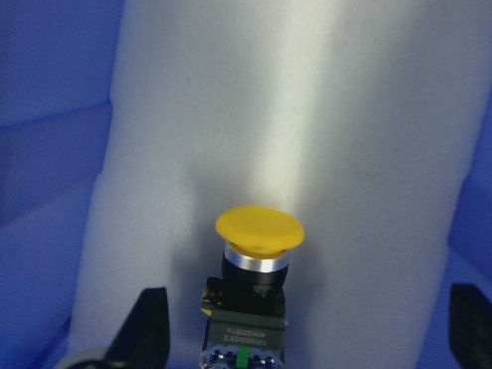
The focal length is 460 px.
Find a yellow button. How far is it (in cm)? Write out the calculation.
Location: (262, 232)
Edges: (218, 231), (304, 231)
Apparent size = 304 − 218 = 86 px
Real size ≈ 3.9 cm
Distance = focal length × real size ÷ apparent size = 460 × 3.9 ÷ 86 = 20.9 cm
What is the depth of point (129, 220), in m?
0.22
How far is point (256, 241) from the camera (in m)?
0.19
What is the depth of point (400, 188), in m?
0.22
